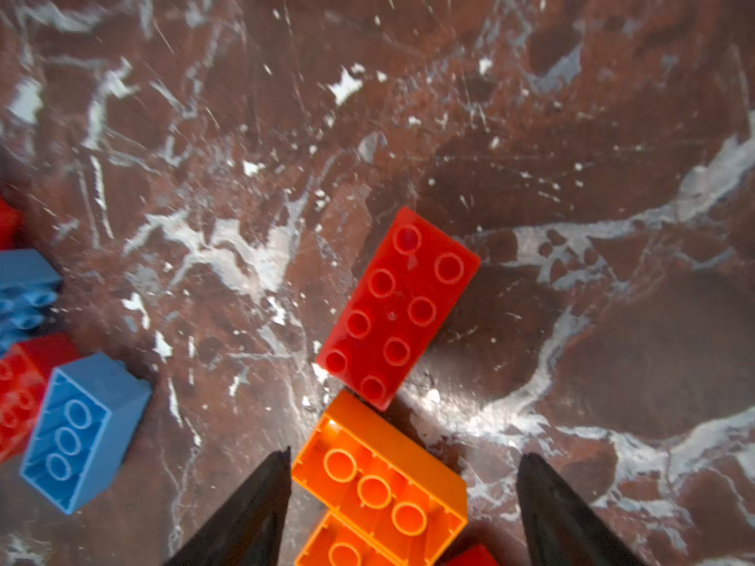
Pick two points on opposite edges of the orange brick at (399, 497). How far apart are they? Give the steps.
Actual size ≈ 6.4 cm
Edge pixels: (313, 432), (453, 539)
Apparent size = √((453 − 313)² + (539 − 432)²) = 176 px
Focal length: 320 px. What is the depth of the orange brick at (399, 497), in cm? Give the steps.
Depth = focal length × actual size / apparent size = 320 × 6.4 / 176 = 11.6 cm
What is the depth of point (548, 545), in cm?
7.9
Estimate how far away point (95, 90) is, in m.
0.142
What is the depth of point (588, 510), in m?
0.069
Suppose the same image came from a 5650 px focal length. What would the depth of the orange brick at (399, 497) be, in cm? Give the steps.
Depth = focal length × actual size / apparent size = 5650 × 6.4 / 176 = 205.5 cm
